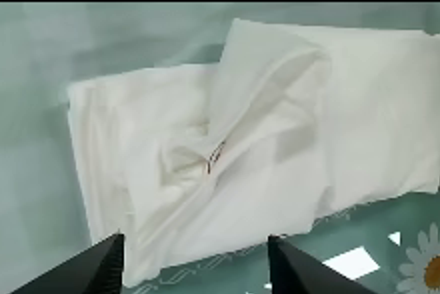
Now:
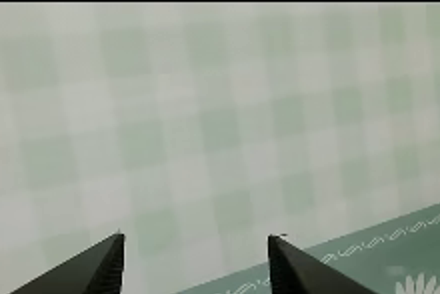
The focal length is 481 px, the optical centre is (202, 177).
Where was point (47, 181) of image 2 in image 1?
[19, 139]
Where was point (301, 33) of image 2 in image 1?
out of view
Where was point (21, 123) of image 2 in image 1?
out of view
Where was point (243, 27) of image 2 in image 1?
out of view
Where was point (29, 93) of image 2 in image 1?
out of view
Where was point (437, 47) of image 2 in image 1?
out of view
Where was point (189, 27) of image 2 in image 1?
out of view
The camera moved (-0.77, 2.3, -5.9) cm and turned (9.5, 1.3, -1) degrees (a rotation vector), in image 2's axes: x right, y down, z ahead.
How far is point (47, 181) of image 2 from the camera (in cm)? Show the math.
In image 1: (19, 139)
Lens distortion: small
Without the rotation = (19, 139) rotated by (-9.5, -1.3, 1) degrees = (6, 216)
Shift in x = 6 − 47 = -41 px
Pixels from centre = 6 − 202 = -196 px
Depth = (focal length × move right − pixels from centre × move ahead) / shift = (481 × (-0.77) − (-196) × (-5.9)) / (-41) = (-370.37 − 1156.4) / (-41) = -1526.77 / (-41) = 37.2 cm
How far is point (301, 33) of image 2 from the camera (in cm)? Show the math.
In image 1: out of view, so can't triangulate
Depth ≈ 48.5 cm
